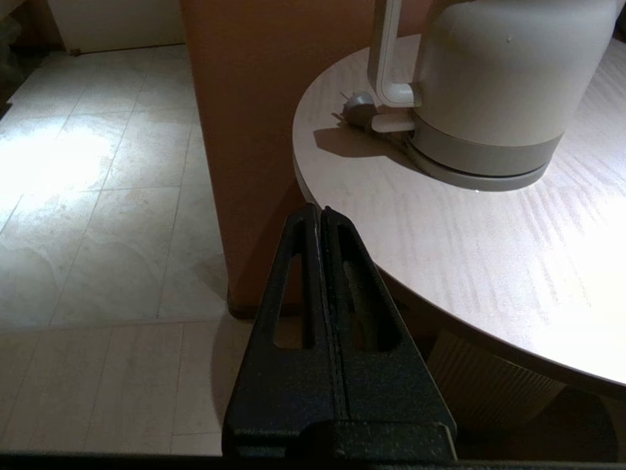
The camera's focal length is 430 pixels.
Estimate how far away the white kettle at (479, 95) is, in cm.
34.6
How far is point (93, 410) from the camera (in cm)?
106.9
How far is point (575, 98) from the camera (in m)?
0.34
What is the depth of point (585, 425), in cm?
94.0
